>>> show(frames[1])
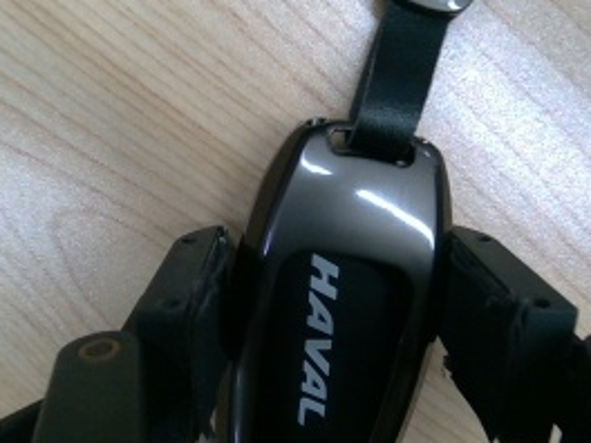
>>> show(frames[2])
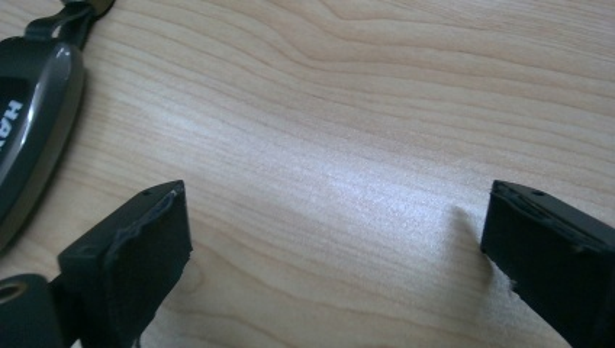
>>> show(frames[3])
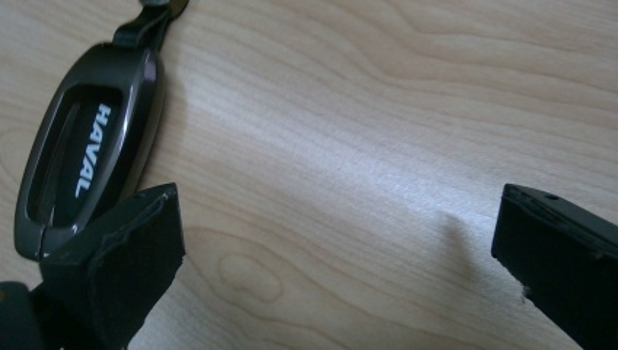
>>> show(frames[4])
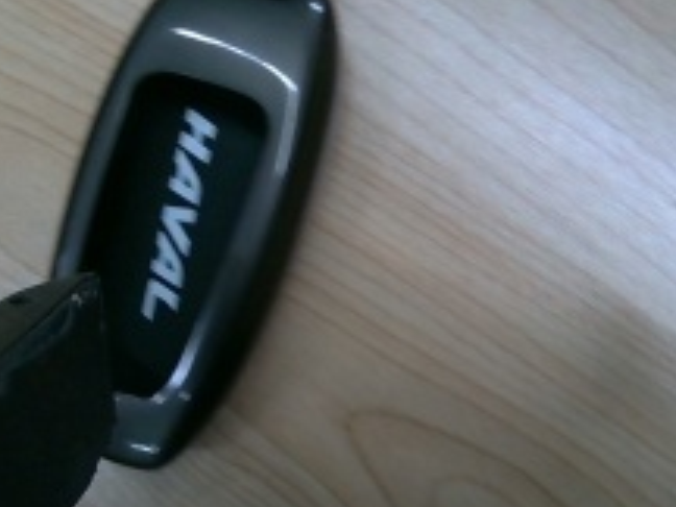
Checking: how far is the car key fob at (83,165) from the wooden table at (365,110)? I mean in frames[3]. roughly 108 millimetres
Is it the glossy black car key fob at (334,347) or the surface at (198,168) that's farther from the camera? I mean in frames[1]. the surface at (198,168)
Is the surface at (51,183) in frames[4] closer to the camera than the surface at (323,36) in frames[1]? no
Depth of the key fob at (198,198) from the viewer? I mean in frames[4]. roughly 120 millimetres
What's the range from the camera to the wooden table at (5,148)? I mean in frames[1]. roughly 106 millimetres
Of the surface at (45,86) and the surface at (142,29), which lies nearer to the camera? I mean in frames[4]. the surface at (142,29)
